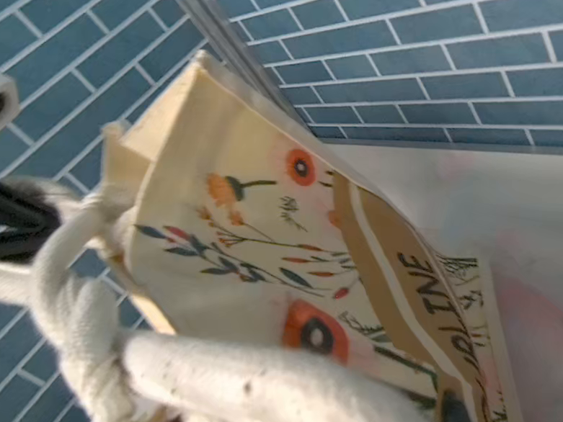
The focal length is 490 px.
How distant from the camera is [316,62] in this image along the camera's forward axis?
2.333 feet

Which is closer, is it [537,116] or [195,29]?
[537,116]

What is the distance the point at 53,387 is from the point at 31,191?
0.497 meters

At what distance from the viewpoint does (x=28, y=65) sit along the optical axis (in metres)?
0.681

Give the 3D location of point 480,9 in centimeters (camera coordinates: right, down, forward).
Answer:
(19.9, -19.0, 44.4)

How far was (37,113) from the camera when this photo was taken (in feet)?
2.277

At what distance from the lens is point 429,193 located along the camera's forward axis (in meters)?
0.575

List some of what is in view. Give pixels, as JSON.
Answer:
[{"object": "knot", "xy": [91, 302]}]

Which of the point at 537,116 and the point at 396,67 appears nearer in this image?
the point at 537,116

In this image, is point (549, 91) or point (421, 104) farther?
point (421, 104)

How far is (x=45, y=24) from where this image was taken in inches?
26.87

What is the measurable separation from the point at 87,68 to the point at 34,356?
0.343 m

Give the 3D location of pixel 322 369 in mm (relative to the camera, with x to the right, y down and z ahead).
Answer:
(8, 24, 83)

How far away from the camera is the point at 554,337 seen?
36.7 centimetres

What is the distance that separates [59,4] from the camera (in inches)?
27.05

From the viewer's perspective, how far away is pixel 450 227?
20.40 inches

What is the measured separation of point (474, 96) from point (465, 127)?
0.065m

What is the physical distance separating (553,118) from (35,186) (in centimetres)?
46.9
